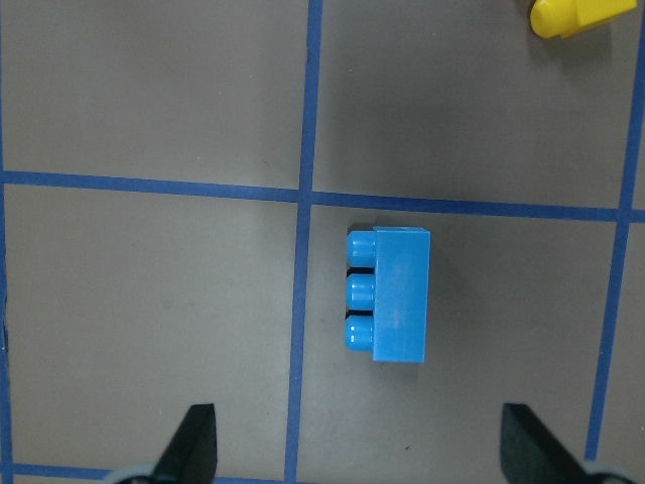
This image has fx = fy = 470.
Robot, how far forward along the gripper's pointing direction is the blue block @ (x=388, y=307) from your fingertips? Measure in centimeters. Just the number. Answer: 17.2
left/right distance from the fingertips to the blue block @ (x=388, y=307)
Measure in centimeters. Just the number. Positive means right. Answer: 3.1
